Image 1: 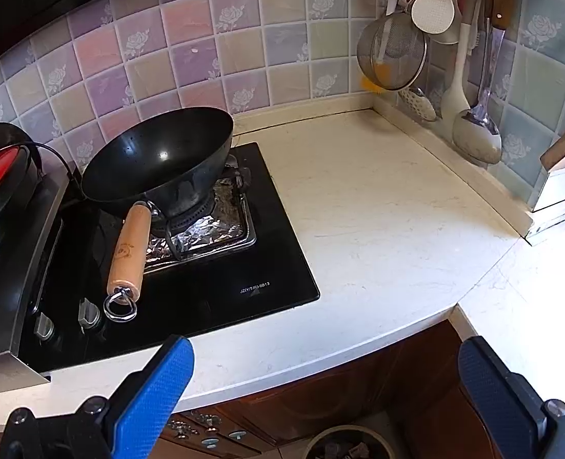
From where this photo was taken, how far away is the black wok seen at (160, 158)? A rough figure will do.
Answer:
51 cm
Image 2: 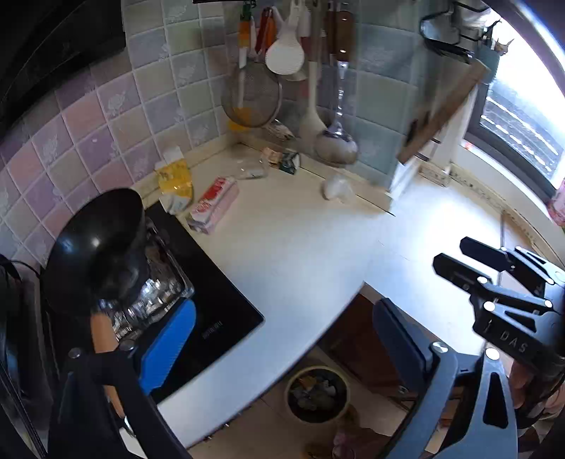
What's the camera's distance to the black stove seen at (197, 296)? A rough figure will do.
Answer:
33 cm
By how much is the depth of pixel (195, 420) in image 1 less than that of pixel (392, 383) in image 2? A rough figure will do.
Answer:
12 cm
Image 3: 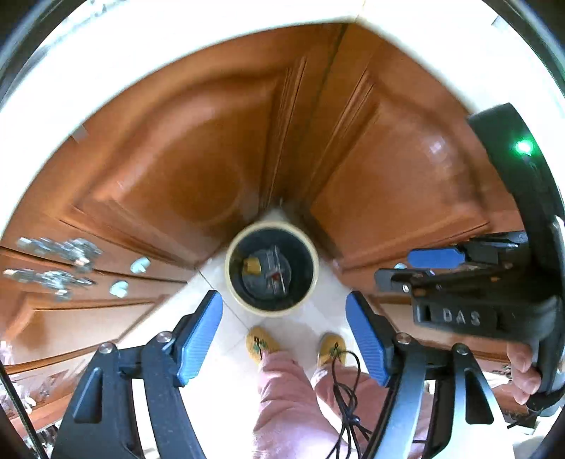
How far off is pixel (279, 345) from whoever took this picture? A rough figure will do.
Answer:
69 cm
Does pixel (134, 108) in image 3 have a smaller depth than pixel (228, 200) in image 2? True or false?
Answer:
true
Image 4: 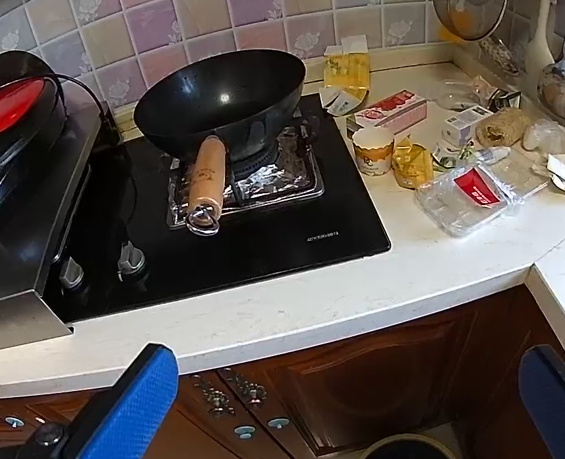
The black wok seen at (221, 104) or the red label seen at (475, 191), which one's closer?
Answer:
the red label
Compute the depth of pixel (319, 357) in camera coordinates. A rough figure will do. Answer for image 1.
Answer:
32 cm
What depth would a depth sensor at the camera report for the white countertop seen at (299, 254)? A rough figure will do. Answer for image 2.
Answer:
38 cm
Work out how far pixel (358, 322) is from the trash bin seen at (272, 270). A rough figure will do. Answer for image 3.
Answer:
65 cm
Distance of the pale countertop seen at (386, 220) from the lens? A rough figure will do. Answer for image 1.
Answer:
45 cm
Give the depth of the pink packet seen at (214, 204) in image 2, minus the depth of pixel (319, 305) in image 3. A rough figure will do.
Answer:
-32 cm
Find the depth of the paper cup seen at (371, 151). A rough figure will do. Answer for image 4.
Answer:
53 cm
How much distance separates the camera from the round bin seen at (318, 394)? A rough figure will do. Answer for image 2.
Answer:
78 cm
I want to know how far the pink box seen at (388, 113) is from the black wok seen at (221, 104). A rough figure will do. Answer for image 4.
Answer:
26 cm
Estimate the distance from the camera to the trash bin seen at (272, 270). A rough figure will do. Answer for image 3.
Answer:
74 cm
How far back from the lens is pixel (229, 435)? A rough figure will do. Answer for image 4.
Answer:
67 cm
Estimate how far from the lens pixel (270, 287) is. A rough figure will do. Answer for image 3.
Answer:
73 cm
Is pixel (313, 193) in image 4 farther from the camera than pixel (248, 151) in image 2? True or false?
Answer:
false
